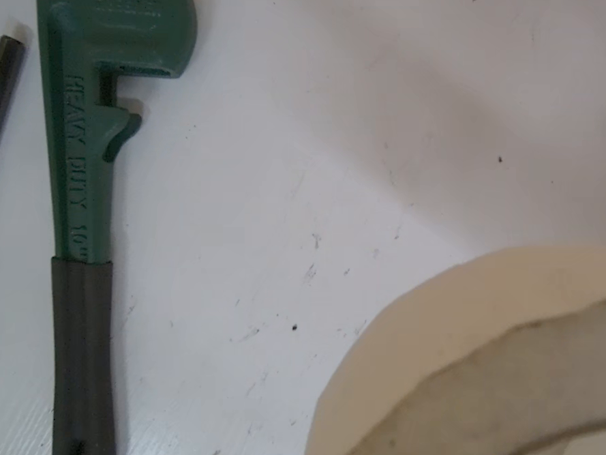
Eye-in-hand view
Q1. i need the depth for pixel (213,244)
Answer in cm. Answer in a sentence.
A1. Relative to the camera, pixel (213,244) sits at a depth of 22.2 centimetres.

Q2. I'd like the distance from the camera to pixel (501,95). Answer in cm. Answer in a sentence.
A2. The camera sees pixel (501,95) at a depth of 21.6 centimetres.

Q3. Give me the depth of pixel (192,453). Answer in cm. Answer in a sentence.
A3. Pixel (192,453) has a depth from the camera of 22.7 centimetres.

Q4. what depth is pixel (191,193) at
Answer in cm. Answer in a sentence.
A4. The camera sees pixel (191,193) at a depth of 22.1 centimetres.

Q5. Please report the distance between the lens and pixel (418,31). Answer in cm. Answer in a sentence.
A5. From where the picture was taken, pixel (418,31) is about 21.5 centimetres away.

